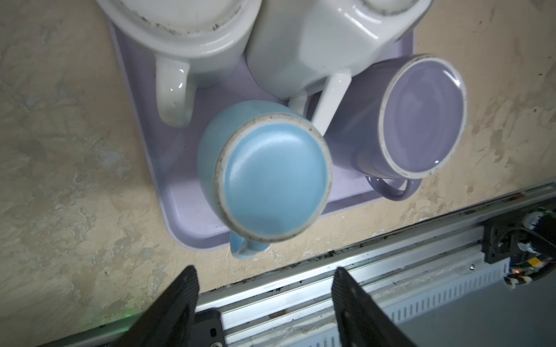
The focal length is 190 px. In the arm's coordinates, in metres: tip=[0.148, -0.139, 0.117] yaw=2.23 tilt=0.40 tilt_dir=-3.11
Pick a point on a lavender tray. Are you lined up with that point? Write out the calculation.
Lavender tray: pixel (197, 230)
Going straight down, the gripper lands at: (238, 205)
Offset right in the picture ≈ -0.040 m
Offset up in the picture ≈ -0.020 m
Picture right, in the arm's axes = (cos(yaw), sin(yaw)) = (cos(2.23), sin(2.23)) = (-0.612, 0.790)
Picture up, in the arm's axes = (-sin(yaw), cos(yaw)) = (-0.790, -0.612)
Move = offset right × picture right + offset up × picture up = -0.040 × (-0.612, 0.790) + (-0.020) × (-0.790, -0.612) = (0.040, -0.019) m
Target = tip + move = (0.148, -0.139) + (0.040, -0.019) = (0.188, -0.158) m
Distance to move = √(0.040² + (-0.019)²) = 0.044 m
Lined up (within 0.02 m)? 0.044 ≥ 0.02, so no
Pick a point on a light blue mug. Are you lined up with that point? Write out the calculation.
Light blue mug: pixel (265, 159)
Going straight down, the gripper lands at: (238, 205)
Offset right in the picture ≈ 0.000 m
Offset up in the picture ≈ 0.054 m
Picture right, in the arm's axes = (cos(yaw), sin(yaw)) = (cos(2.23), sin(2.23)) = (-0.612, 0.790)
Picture up, in the arm's axes = (-sin(yaw), cos(yaw)) = (-0.790, -0.612)
Move = offset right × picture right + offset up × picture up = 0.000 × (-0.612, 0.790) + 0.054 × (-0.790, -0.612) = (-0.043, -0.033) m
Target = tip + move = (0.148, -0.139) + (-0.043, -0.033) = (0.105, -0.172) m
Distance to move = √((-0.043)² + (-0.033)²) = 0.054 m
Lined up (within 0.02 m)? 0.054 ≥ 0.02, so no
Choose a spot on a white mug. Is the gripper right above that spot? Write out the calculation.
White mug: pixel (194, 34)
Going straight down, the gripper lands at: (238, 205)
Offset right in the picture ≈ -0.029 m
Offset up in the picture ≈ 0.108 m
Picture right, in the arm's axes = (cos(yaw), sin(yaw)) = (cos(2.23), sin(2.23)) = (-0.612, 0.790)
Picture up, in the arm's axes = (-sin(yaw), cos(yaw)) = (-0.790, -0.612)
Move = offset right × picture right + offset up × picture up = -0.029 × (-0.612, 0.790) + 0.108 × (-0.790, -0.612) = (-0.068, -0.089) m
Target = tip + move = (0.148, -0.139) + (-0.068, -0.089) = (0.080, -0.228) m
Distance to move = √((-0.068)² + (-0.089)²) = 0.112 m
Lined up (within 0.02 m)? 0.112 ≥ 0.02, so no
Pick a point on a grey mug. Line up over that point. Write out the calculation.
Grey mug: pixel (392, 136)
Going straight down, the gripper lands at: (238, 205)
Offset right in the picture ≈ 0.089 m
Offset up in the picture ≈ 0.064 m
Picture right, in the arm's axes = (cos(yaw), sin(yaw)) = (cos(2.23), sin(2.23)) = (-0.612, 0.790)
Picture up, in the arm's axes = (-sin(yaw), cos(yaw)) = (-0.790, -0.612)
Move = offset right × picture right + offset up × picture up = 0.089 × (-0.612, 0.790) + 0.064 × (-0.790, -0.612) = (-0.105, 0.031) m
Target = tip + move = (0.148, -0.139) + (-0.105, 0.031) = (0.043, -0.108) m
Distance to move = √((-0.105)² + 0.031²) = 0.109 m
Lined up before moving (within 0.02 m)? 0.109 ≥ 0.02, so no
